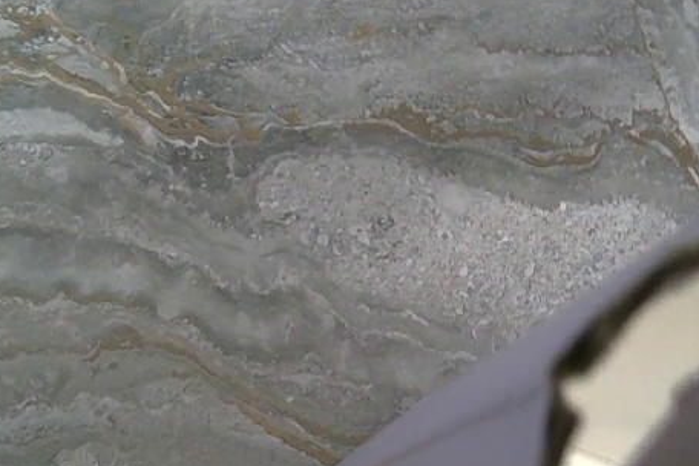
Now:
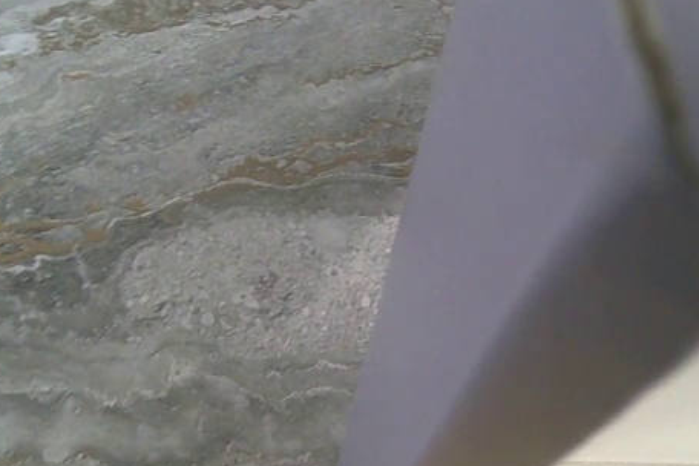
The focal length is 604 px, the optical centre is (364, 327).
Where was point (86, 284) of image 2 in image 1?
[230, 175]
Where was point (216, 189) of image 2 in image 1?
[366, 124]
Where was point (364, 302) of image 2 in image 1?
[461, 271]
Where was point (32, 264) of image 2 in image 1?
[191, 142]
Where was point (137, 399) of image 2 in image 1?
[244, 289]
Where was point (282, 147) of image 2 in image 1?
[437, 103]
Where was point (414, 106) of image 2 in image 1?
[572, 101]
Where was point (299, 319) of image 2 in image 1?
[400, 267]
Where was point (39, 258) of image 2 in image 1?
[198, 138]
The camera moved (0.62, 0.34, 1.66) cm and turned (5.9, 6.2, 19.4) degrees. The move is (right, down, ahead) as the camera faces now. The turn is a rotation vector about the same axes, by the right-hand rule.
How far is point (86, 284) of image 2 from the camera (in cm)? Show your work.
Match in image 1: (230, 175)
Lens distortion: small
With the camera's turn undone = (230, 175) rotated by (-5.9, -6.2, -19.4) degrees = (130, 299)
Parallax in x = 130 - 86 = 44 px
Pixels from centre = 130 - 364 = -234 px
Depth = (focal length × move right - pixels from centre × move ahead) / parallax = (604 × 0.62 - (-234) × 1.66) / 44 = (374.48 - (-388.44)) / 44 = 762.92 / 44 = 17.3 cm
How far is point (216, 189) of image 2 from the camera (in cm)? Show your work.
Match in image 1: (366, 124)
Lens distortion: small
With the camera's turn undone = (366, 124) rotated by (-5.9, -6.2, -19.4) degrees = (246, 210)
Parallax in x = 246 - 216 = 30 px
Pixels from centre = 246 - 364 = -118 px
Depth = (focal length × move right - pixels from centre × move ahead) / parallax = (604 × 0.62 - (-118) × 1.66) / 30 = (374.48 - (-195.88)) / 30 = 570.36 / 30 = 19.0 cm
